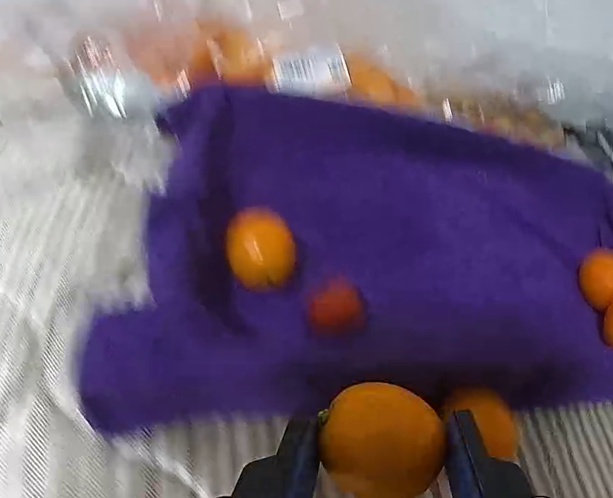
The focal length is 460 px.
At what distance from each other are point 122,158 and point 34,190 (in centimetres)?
6.0

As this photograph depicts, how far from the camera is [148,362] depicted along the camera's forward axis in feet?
0.446

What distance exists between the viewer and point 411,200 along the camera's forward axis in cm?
28.6

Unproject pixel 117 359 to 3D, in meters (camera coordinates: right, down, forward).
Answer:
(-0.062, 0.033, 0.136)

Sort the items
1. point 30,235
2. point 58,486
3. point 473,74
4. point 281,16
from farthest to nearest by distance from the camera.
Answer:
point 473,74, point 281,16, point 30,235, point 58,486

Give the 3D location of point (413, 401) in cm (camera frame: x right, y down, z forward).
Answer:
(2.6, 3.8, 10.8)

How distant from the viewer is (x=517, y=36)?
0.364 metres

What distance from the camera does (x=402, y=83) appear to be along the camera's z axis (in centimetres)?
35.6

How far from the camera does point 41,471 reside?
13.4 cm

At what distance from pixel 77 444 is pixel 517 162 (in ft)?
1.127

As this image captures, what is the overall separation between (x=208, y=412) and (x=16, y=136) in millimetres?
251

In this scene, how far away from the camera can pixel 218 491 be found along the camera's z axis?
145mm

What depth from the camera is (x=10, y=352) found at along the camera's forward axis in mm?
165

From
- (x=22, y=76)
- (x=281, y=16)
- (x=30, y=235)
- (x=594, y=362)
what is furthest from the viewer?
(x=281, y=16)

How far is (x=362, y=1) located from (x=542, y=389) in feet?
1.113

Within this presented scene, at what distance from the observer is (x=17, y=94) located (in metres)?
0.269

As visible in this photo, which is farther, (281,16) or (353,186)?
(281,16)

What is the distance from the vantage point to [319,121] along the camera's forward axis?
29.8cm

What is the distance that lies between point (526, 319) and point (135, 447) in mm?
206

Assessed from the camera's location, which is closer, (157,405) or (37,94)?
(157,405)

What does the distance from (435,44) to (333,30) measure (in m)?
0.091

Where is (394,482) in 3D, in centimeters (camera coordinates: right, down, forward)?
(2.0, 5.6, 9.9)

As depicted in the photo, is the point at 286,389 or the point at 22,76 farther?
the point at 22,76
